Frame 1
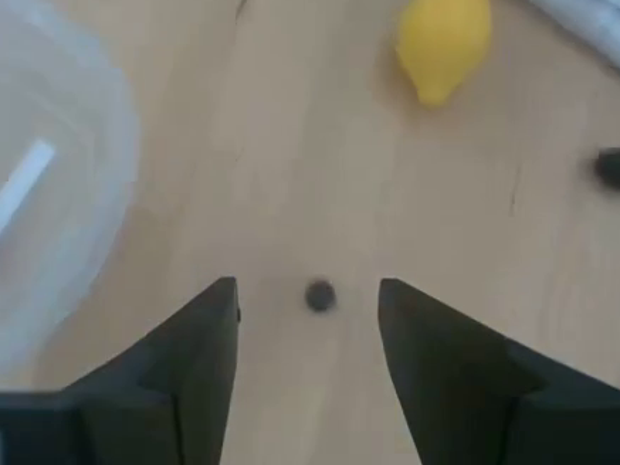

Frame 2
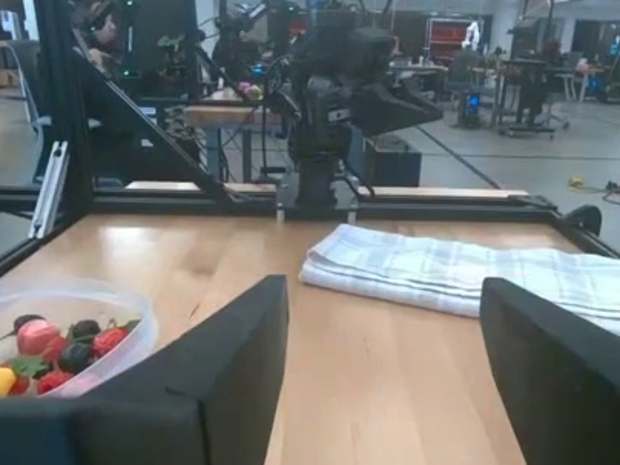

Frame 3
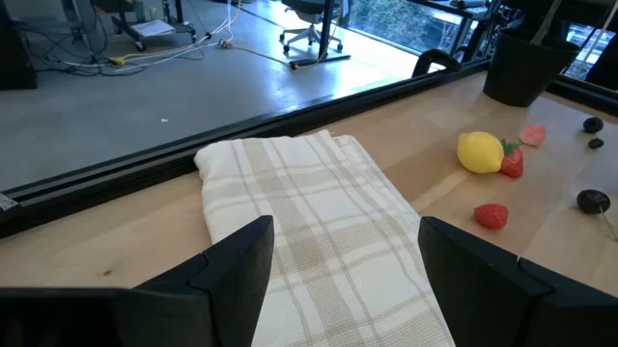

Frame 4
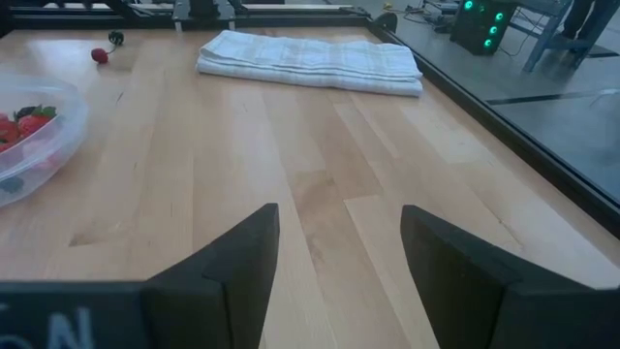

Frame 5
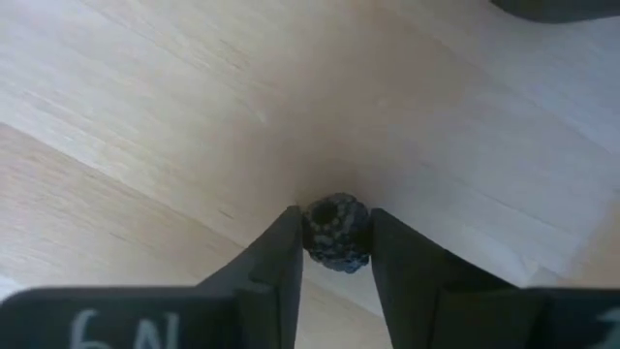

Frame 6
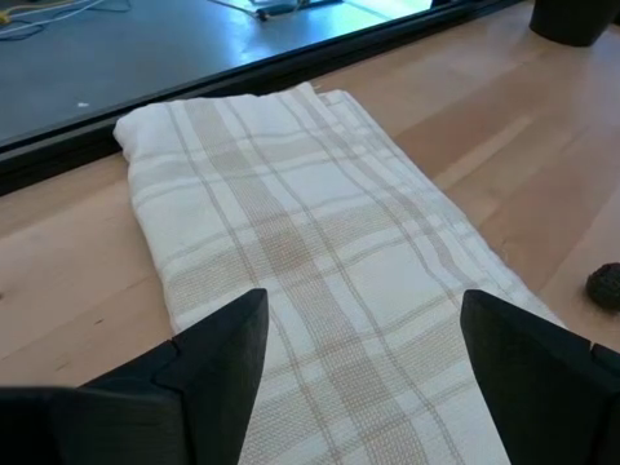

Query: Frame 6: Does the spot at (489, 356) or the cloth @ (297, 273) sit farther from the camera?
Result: Of the spot at (489, 356) and the cloth @ (297, 273), the one with the larger depth is the cloth @ (297, 273).
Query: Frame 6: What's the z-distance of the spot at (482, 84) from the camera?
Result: The distance between the lens and the spot at (482, 84) is 39.9 centimeters.
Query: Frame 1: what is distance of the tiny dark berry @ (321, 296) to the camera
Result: The tiny dark berry @ (321, 296) has a depth from the camera of 23.1 centimeters.
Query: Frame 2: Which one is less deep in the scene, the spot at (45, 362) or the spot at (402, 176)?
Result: Between the spot at (45, 362) and the spot at (402, 176), the one more in the foreground is the spot at (45, 362).
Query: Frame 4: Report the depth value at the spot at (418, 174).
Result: The spot at (418, 174) has a depth from the camera of 34.2 centimeters.
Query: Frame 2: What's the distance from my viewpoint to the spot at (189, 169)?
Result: Looking through the camera, the spot at (189, 169) is about 75.1 centimeters away.
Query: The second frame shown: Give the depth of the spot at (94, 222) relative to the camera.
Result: Looking through the camera, the spot at (94, 222) is about 73.3 centimeters away.
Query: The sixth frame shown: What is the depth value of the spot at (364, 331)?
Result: As far as I can tell, the spot at (364, 331) is 19.7 centimeters from the camera.
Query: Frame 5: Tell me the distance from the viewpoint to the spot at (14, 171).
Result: The camera's distance to the spot at (14, 171) comes out to 10.4 centimeters.
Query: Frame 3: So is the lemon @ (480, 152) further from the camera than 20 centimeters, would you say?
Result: yes
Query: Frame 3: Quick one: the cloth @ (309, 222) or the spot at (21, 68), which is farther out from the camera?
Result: For the spot at (21, 68) versus the cloth @ (309, 222), the deeper object is the spot at (21, 68).
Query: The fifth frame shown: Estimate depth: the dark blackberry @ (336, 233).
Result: The depth at the dark blackberry @ (336, 233) is 9.7 centimeters.
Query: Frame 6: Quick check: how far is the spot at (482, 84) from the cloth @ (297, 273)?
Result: In the real scene, the spot at (482, 84) and the cloth @ (297, 273) are separated by 30.1 centimeters, point to point.
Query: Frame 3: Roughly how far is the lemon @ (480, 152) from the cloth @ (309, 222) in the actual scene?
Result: The actual distance between the lemon @ (480, 152) and the cloth @ (309, 222) is close to 21.6 centimeters.
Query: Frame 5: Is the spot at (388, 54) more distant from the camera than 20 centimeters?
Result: no
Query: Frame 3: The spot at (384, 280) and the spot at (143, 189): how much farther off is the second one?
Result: From the viewpoint, the spot at (143, 189) is farther than the spot at (384, 280) by approximately 6.2 centimeters.
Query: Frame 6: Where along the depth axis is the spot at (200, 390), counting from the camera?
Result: The estimated depth of the spot at (200, 390) from the camera is 6.6 centimeters.
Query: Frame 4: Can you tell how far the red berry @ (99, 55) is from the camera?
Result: The red berry @ (99, 55) is at a depth of 49.1 centimeters.
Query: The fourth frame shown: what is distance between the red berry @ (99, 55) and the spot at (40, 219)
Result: Between the red berry @ (99, 55) and the spot at (40, 219), the distance is 33.7 centimeters.
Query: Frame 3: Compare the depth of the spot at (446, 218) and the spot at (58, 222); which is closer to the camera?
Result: Of the spot at (446, 218) and the spot at (58, 222), nearest the camera position is the spot at (58, 222).
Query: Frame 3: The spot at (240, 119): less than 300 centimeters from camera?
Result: yes
